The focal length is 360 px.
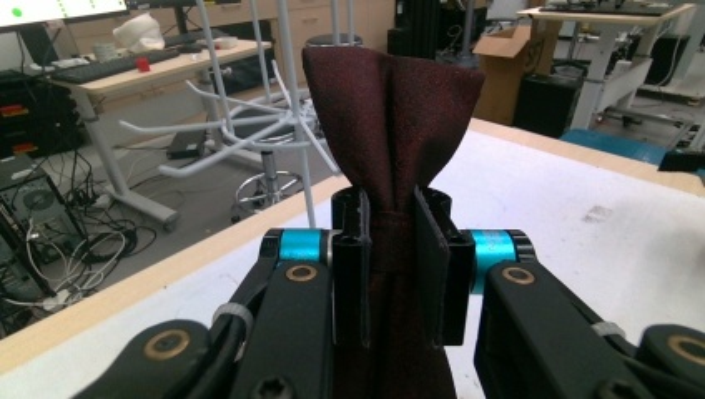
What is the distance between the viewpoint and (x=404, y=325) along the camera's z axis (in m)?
0.09

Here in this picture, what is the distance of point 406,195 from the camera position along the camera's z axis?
0.345 ft

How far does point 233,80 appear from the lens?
262.4 centimetres

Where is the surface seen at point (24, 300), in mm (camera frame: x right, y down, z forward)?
(-1073, 328, 1170)

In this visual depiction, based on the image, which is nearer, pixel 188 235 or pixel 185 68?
pixel 185 68

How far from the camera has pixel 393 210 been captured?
103 millimetres

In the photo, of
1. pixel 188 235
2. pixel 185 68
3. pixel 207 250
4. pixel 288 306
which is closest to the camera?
pixel 288 306

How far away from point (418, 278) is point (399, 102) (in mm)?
49

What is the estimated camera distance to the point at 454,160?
615 mm

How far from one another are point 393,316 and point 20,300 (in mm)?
1551

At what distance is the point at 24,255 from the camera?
3.896ft

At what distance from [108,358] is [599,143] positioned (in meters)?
1.89

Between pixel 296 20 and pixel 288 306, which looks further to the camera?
pixel 296 20

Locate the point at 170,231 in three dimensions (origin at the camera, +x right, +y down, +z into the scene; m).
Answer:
(-0.780, 0.138, 1.538)

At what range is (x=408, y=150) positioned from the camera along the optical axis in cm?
10.3

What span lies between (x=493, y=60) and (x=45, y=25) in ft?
6.95

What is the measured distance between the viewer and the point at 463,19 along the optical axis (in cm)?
334.9
